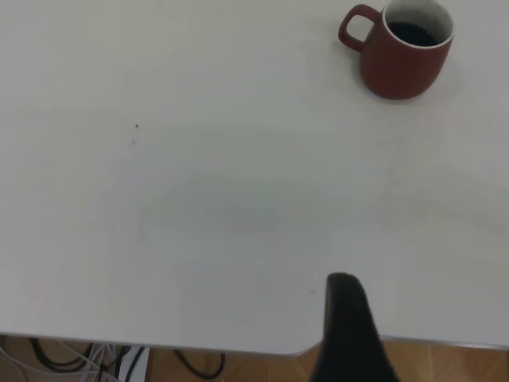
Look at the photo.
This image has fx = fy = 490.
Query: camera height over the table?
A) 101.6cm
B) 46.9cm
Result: B)
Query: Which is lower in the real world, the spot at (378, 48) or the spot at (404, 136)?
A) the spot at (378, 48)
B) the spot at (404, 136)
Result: B)
